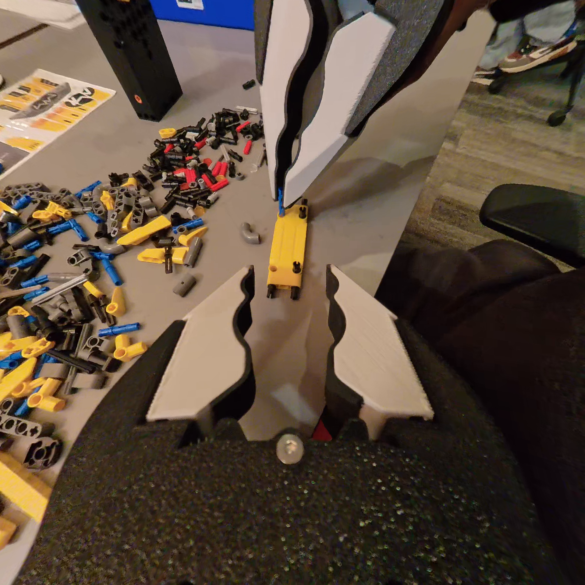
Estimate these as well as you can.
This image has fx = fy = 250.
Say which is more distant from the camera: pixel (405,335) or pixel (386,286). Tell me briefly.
Pixel (386,286), by depth.
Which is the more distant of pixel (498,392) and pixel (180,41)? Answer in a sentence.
Pixel (180,41) is further.
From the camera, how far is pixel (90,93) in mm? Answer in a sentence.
That's 285 mm.
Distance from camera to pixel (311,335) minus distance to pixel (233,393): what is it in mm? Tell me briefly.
Looks like 91 mm.
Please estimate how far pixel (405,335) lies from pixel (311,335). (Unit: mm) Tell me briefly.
Roughly 78 mm in a straight line.
